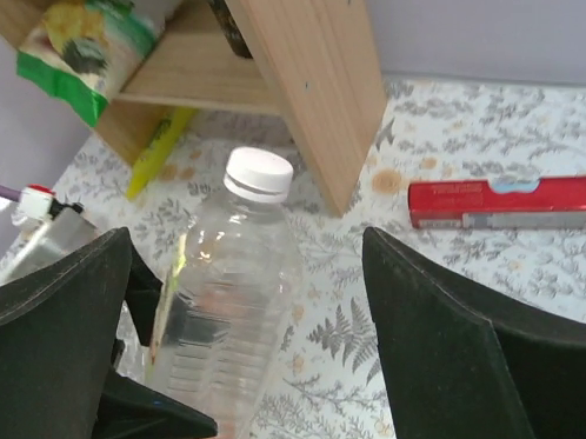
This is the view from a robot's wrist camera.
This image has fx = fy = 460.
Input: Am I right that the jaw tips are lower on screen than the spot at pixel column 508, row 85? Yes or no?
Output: Yes.
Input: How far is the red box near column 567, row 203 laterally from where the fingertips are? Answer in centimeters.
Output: The TCP must translate sideways to align with the red box near column 567, row 203, by 31.6 cm right.
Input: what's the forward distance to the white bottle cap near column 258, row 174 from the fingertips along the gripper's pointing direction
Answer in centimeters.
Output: Ignoring sideways offset, the white bottle cap near column 258, row 174 is ahead of the fingertips along the approach axis by 9.3 cm.
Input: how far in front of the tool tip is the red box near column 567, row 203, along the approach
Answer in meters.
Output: The along-axis distance from the fingertips to the red box near column 567, row 203 works out to 0.194 m.
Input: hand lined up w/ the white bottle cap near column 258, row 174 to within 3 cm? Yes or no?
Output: No
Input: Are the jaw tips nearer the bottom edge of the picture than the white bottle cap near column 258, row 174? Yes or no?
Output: Yes.
